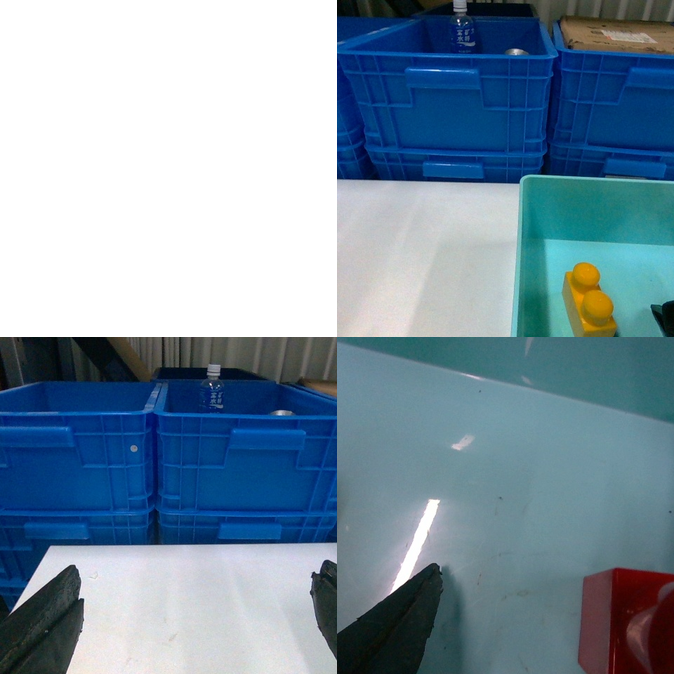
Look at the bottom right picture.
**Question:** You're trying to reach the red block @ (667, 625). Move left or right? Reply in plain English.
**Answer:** It's right for the red block @ (667, 625).

